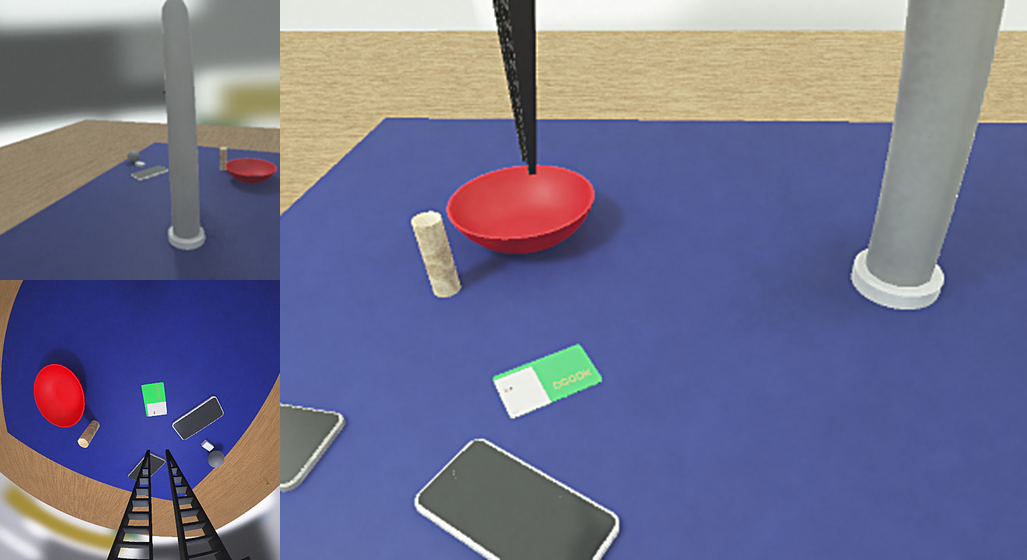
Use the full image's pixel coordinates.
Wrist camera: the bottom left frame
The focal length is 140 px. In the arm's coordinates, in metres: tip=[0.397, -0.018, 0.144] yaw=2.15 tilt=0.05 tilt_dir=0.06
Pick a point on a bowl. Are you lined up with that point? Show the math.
Bowl: at (59, 395)
Spot straight below the gripper: (154, 394)
Gap right in the image ≈ -0.267 m
Gap up in the image ≈ 0.011 m
Image right, in the arm's axes = (cos(yaw), sin(yaw)) = (cos(2.15), sin(2.15)) = (-0.547, 0.837)
Image up, in the arm's axes = (-sin(yaw), cos(yaw)) = (-0.837, -0.547)
Move = gap right × image right + gap up × image up = -0.267 × (-0.547, 0.837) + 0.011 × (-0.837, -0.547) = (0.137, -0.229) m
Target = tip + move = (0.397, -0.018) + (0.137, -0.229) = (0.534, -0.247) m
Length of the move = √(0.137² + (-0.229)²) = 0.267 m
Lined up (within 0.02 m)? 0.267 ≥ 0.02, so no
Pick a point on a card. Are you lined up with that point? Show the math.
Card: at (154, 399)
Spot straight below the gripper: (154, 394)
Gap right in the image ≈ 0.001 m
Gap up in the image ≈ -0.013 m
Image right, in the arm's axes = (cos(yaw), sin(yaw)) = (cos(2.15), sin(2.15)) = (-0.547, 0.837)
Image up, in the arm's axes = (-sin(yaw), cos(yaw)) = (-0.837, -0.547)
Move = gap right × image right + gap up × image up = 0.001 × (-0.547, 0.837) + (-0.013) × (-0.837, -0.547) = (0.010, 0.008) m
Target = tip + move = (0.397, -0.018) + (0.010, 0.008) = (0.407, -0.010) m
Length of the move = √(0.010² + 0.008²) = 0.013 m
Lined up (within 0.02 m)? 0.013 < 0.02, so yes
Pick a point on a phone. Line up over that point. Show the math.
Phone: at (198, 418)
Spot straight below the gripper: (154, 394)
Gap right in the image ≈ 0.121 m
Gap up in the image ≈ -0.064 m
Image right, in the arm's axes = (cos(yaw), sin(yaw)) = (cos(2.15), sin(2.15)) = (-0.547, 0.837)
Image up, in the arm's axes = (-sin(yaw), cos(yaw)) = (-0.837, -0.547)
Move = gap right × image right + gap up × image up = 0.121 × (-0.547, 0.837) + (-0.064) × (-0.837, -0.547) = (-0.013, 0.136) m
Target = tip + move = (0.397, -0.018) + (-0.013, 0.136) = (0.384, 0.118) m
Length of the move = √((-0.013)² + 0.136²) = 0.137 m
Lined up before the move (within 0.02 m)? 0.137 ≥ 0.02, so no
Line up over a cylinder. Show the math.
Cylinder: at (88, 434)
Spot straight below the gripper: (154, 394)
Gap right in the image ≈ -0.161 m
Gap up in the image ≈ -0.075 m
Image right, in the arm's axes = (cos(yaw), sin(yaw)) = (cos(2.15), sin(2.15)) = (-0.547, 0.837)
Image up, in the arm's axes = (-sin(yaw), cos(yaw)) = (-0.837, -0.547)
Move = gap right × image right + gap up × image up = -0.161 × (-0.547, 0.837) + (-0.075) × (-0.837, -0.547) = (0.151, -0.094) m
Target = tip + move = (0.397, -0.018) + (0.151, -0.094) = (0.548, -0.112) m
Length of the move = √(0.151² + (-0.094)²) = 0.178 m
Lined up before the move (within 0.02 m)? 0.178 ≥ 0.02, so no
